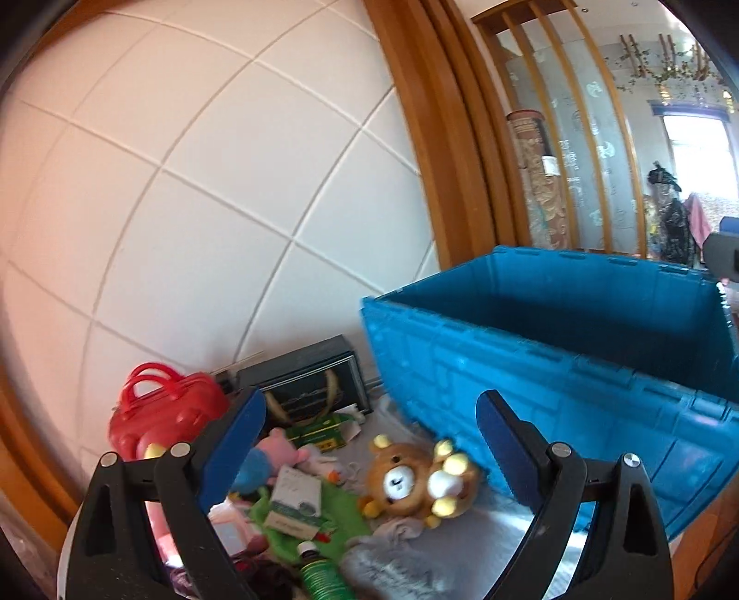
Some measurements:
The distance from the camera to the point at x=594, y=188 comes out to 1008 mm.
The point at x=169, y=213 appears at a camera distance of 540 mm.
The point at x=227, y=308 is at a depth of 659 mm.
Depth comparison of the point at x=565, y=184 and the point at x=528, y=293: the farther is the point at x=565, y=184.
Of the point at x=489, y=209 and the point at x=484, y=294, the one with the larger depth is the point at x=489, y=209.
